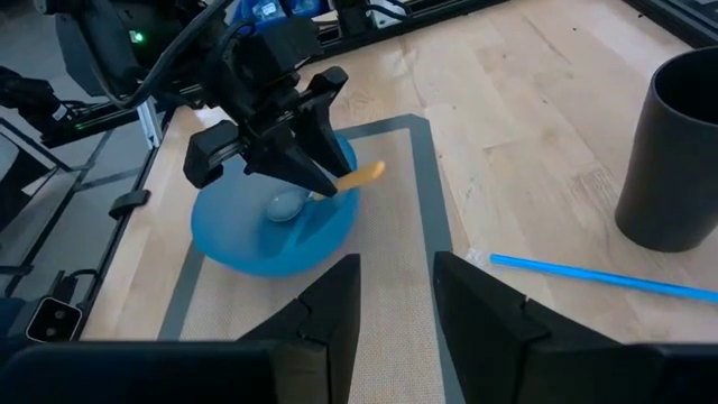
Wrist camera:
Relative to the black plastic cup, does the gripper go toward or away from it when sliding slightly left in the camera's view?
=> Away from
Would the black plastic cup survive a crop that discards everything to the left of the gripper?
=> Yes
